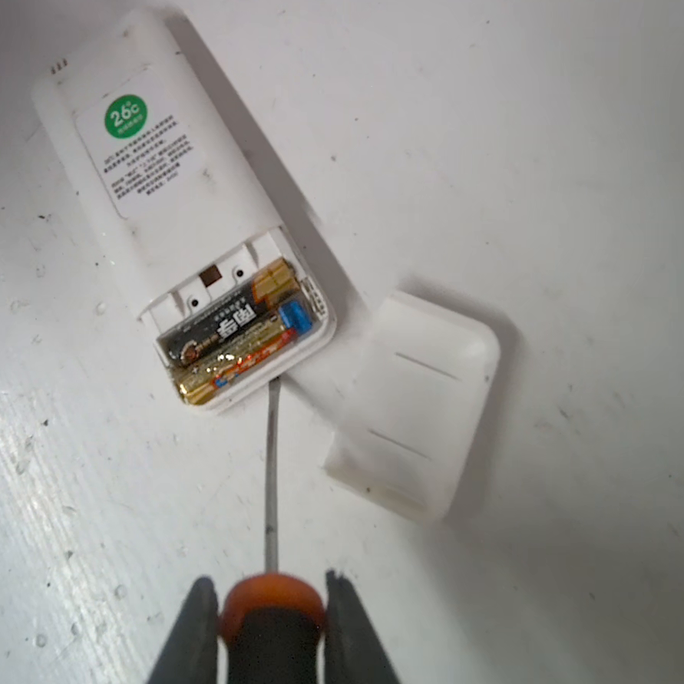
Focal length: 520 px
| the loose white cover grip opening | 4 centimetres |
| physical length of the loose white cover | 6 centimetres |
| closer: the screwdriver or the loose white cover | the screwdriver |
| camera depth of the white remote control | 16 centimetres |
